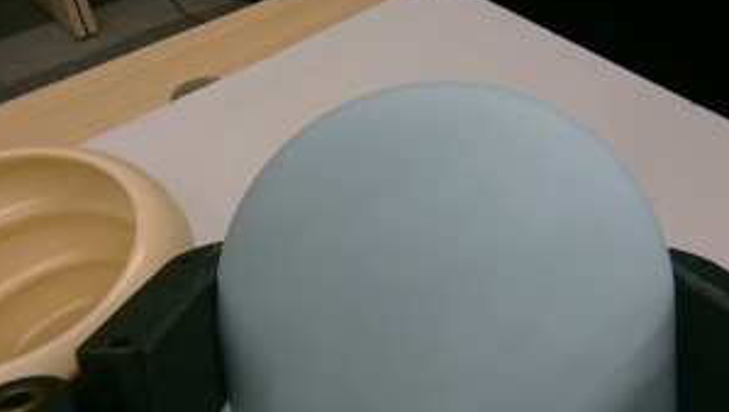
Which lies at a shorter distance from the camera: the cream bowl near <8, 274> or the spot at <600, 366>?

spot at <600, 366>

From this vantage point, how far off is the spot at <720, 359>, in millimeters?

72

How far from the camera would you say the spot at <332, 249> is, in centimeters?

7.7

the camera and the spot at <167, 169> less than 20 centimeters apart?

No

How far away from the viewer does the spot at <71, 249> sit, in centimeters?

21.8

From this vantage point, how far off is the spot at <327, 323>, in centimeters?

7.5

